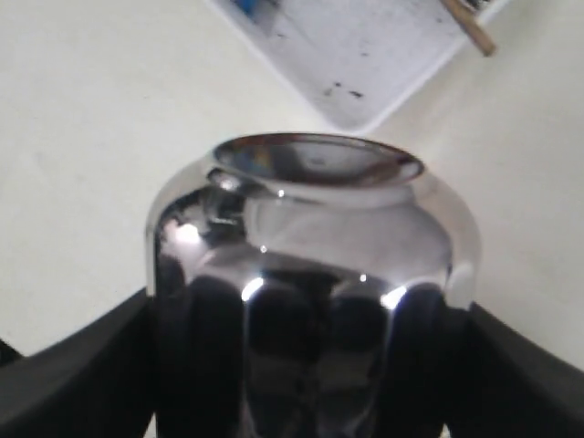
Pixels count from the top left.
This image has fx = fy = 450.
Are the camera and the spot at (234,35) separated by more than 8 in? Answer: yes
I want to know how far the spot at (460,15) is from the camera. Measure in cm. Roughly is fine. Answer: I'd say 22 cm.
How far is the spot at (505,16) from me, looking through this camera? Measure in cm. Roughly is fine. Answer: Roughly 29 cm.
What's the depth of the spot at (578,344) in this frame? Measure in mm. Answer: Maybe 294 mm.
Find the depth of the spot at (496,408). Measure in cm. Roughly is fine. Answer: About 8 cm.
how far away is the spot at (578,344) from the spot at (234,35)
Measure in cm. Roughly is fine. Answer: They're about 32 cm apart.
